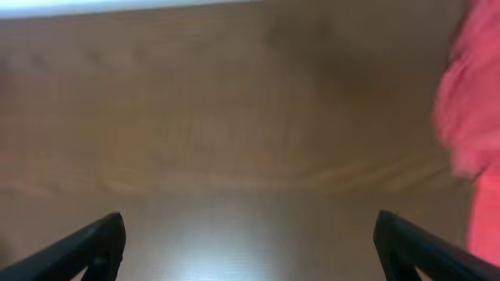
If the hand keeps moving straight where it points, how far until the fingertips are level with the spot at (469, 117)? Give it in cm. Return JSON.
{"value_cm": 28.2}

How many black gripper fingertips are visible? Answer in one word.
two

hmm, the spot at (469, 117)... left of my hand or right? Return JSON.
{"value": "right"}

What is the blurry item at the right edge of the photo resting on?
a brown wooden surface

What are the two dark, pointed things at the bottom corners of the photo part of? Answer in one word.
gripper

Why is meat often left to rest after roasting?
to keep it juicy

